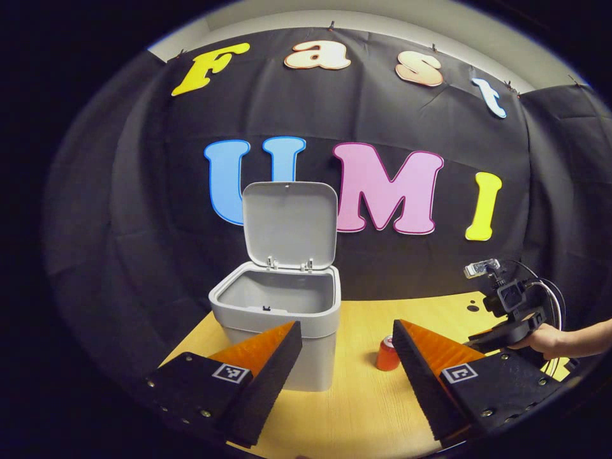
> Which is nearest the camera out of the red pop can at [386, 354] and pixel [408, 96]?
The red pop can at [386, 354] and pixel [408, 96] differ in depth, and the closer of them is the red pop can at [386, 354].
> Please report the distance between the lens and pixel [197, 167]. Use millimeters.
Pixel [197, 167] appears at a camera distance of 607 mm.
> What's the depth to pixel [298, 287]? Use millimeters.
The camera depth at pixel [298, 287] is 444 mm.
